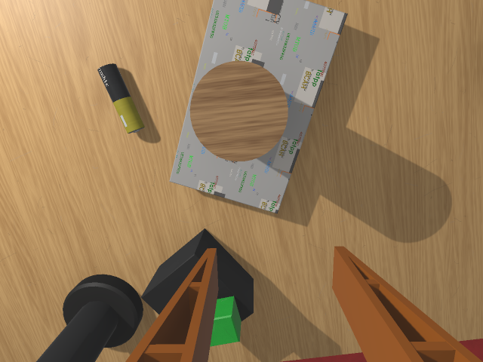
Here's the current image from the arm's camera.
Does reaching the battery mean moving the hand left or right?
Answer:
left
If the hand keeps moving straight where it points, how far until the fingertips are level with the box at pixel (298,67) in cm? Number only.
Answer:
18.3
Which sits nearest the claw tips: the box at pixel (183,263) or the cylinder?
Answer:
cylinder
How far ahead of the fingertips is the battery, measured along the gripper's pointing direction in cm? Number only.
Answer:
19.8
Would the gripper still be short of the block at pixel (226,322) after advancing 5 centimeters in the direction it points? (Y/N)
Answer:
Y.
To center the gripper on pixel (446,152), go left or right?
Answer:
right
